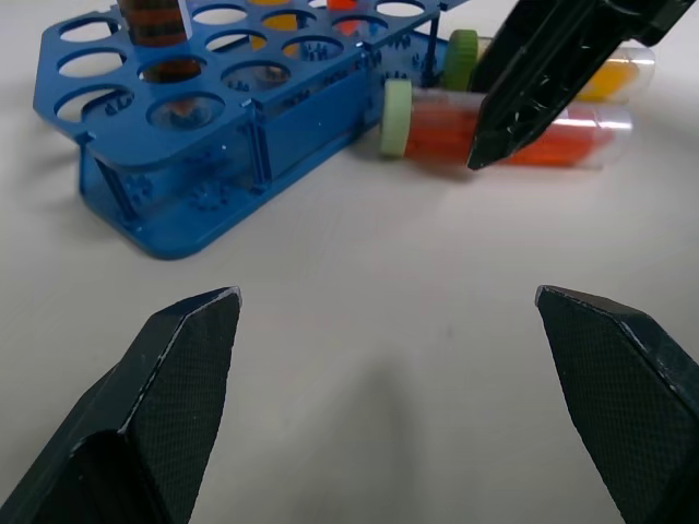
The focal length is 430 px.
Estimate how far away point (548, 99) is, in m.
0.164
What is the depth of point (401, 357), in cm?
14.3
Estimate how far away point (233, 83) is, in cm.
18.1
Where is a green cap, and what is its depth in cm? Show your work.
Position in the image: (399, 90)
Opposite edges: (392, 156), (399, 80)
Span in pixels = √((399 − 392)² + (156 − 80)²) = 76 px
Physical span ≈ 3.5 cm
Distance = focal length × physical span ÷ span in pixels = 430 × 3.5 ÷ 76 = 19.8 cm
